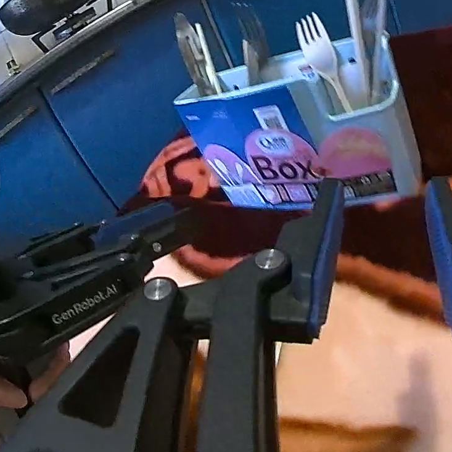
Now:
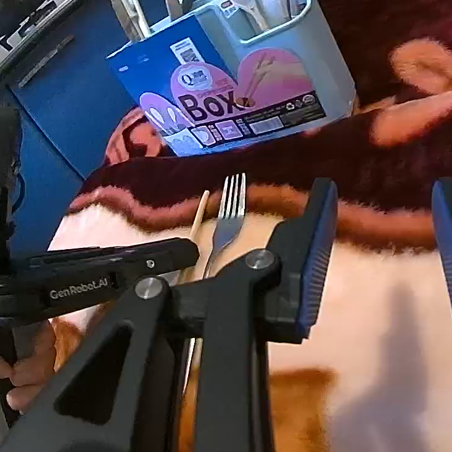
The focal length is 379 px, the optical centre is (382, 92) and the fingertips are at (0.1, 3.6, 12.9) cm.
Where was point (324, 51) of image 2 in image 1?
[402, 132]
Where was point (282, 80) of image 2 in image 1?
[362, 157]
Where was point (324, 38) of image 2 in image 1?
[404, 119]
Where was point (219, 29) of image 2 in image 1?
[311, 105]
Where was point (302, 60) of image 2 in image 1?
[385, 141]
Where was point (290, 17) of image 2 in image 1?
[373, 95]
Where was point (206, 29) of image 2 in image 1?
[297, 101]
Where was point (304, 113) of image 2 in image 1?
[378, 187]
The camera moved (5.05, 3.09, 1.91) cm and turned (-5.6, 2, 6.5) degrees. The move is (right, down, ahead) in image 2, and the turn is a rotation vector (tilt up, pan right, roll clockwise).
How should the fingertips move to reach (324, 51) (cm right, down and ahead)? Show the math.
In image 1: (402, 132)
Lens distortion: small
With the camera's turn undone = (402, 132) rotated by (5.6, -2, -6.5) degrees = (391, 93)
Disparity in x = 391 - 324 = 67 px
Pixels from centre = 391 - 382 = 9 px
Depth = (focal length * move right - pixels from centre * move ahead) / disparity = (379 * 5.05 - 9 * 1.91) / 67 = (1913.95 - 17.19) / 67 = 1896.76 / 67 = 28.3 cm
Right of the camera = (x - centre x) * depth / focal length = (324 - 382) * 28.3 / 379 = -4.3 cm
Down from the camera = (y - centre y) * depth / focal length = (51 - 92) * 28.3 / 379 = -3.1 cm
Offset = (right, down, depth) - fingertips = (-4.3, -3.1, 28.3) - (0.1, 3.6, 12.9) = (-4.4, -6.7, 15.4) cm
Between the fingers? no
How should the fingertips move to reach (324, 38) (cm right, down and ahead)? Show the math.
In image 1: (404, 119)
Lens distortion: small
With the camera's turn undone = (404, 119) rotated by (5.6, -2, -6.5) degrees = (392, 80)
Disparity in x = 392 - 324 = 68 px
Pixels from centre = 392 - 382 = 10 px
Depth = (focal length * move right - pixels from centre * move ahead) / disparity = (379 * 5.05 - 10 * 1.91) / 68 = (1913.95 - 19.1) / 68 = 1894.85 / 68 = 27.9 cm
Right of the camera = (x - centre x) * depth / focal length = (324 - 382) * 27.9 / 379 = -4.3 cm
Down from the camera = (y - centre y) * depth / focal length = (38 - 92) * 27.9 / 379 = -4.0 cm
Offset = (right, down, depth) - fingertips = (-4.3, -4.0, 27.9) - (0.1, 3.6, 12.9) = (-4.4, -7.6, 15.0) cm
Between the fingers? no
